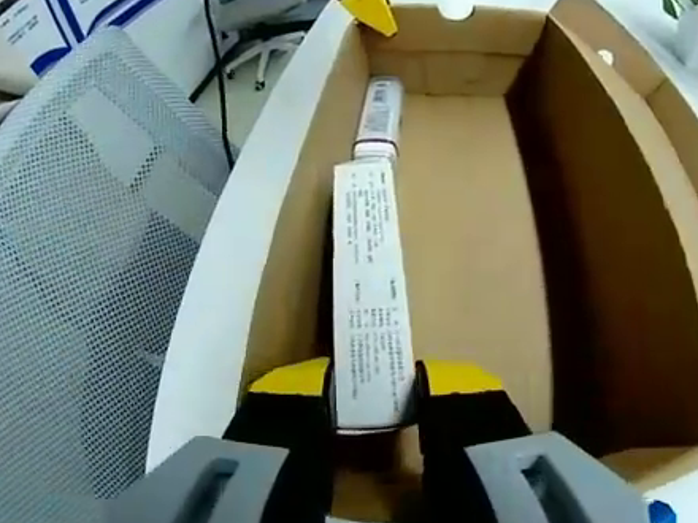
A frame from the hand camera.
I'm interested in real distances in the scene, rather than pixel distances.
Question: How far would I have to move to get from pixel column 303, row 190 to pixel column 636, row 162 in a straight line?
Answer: It's about 15.3 centimetres.

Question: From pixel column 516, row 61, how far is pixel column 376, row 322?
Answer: Around 23.6 centimetres.

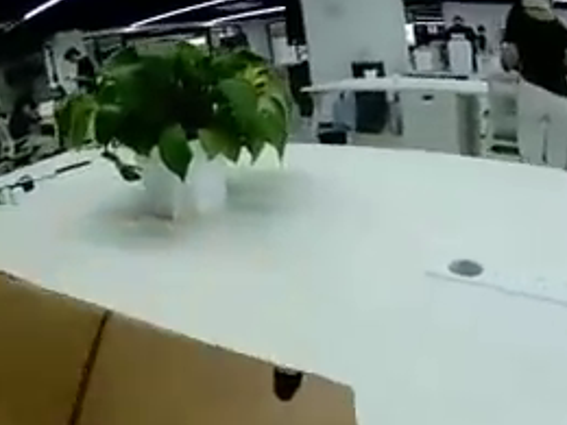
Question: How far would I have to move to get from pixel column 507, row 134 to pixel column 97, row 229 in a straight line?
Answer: It's about 277.0 centimetres.

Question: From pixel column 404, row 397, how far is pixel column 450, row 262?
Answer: Around 24.0 centimetres.

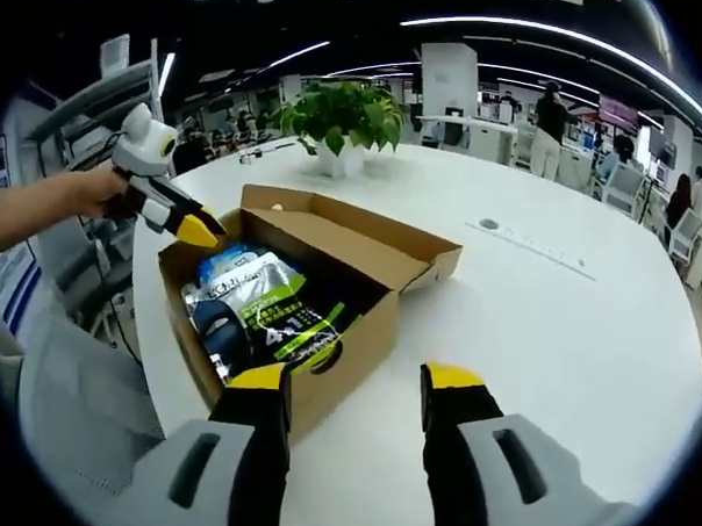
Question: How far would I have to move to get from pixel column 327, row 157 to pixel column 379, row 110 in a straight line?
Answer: It's about 20.9 centimetres.

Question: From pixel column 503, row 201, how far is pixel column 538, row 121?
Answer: Around 224.5 centimetres.

